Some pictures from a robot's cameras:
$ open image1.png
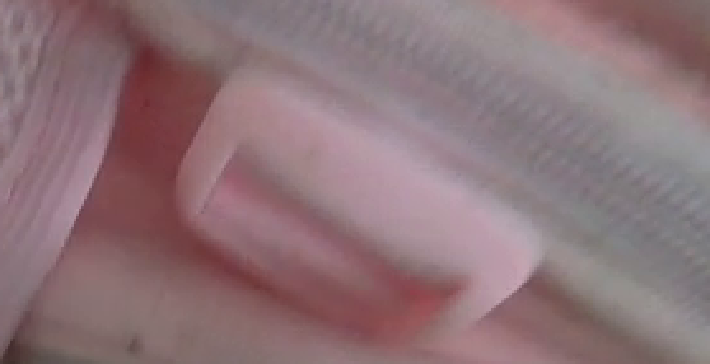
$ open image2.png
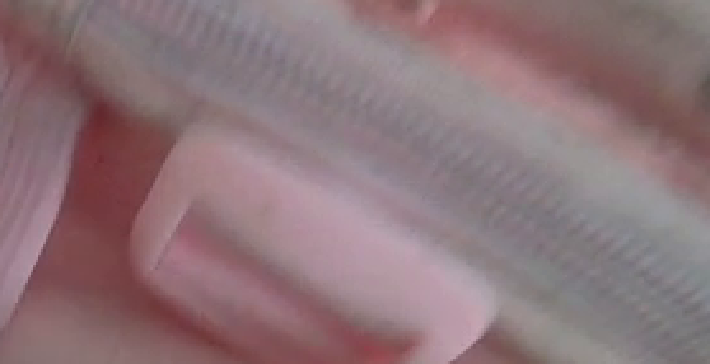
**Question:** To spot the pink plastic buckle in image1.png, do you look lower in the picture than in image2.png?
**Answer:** No

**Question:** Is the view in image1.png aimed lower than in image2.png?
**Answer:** Yes

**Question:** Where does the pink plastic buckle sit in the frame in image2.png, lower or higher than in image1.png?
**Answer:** Lower

